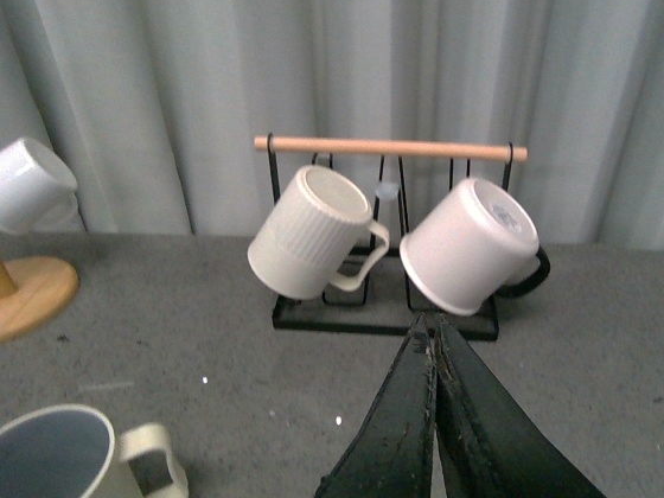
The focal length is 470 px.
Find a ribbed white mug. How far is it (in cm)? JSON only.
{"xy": [317, 219], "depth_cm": 38.4}
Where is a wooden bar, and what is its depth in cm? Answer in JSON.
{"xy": [280, 142], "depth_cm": 44.8}
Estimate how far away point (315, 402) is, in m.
0.402
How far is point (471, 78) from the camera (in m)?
0.524
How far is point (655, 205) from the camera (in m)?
0.592
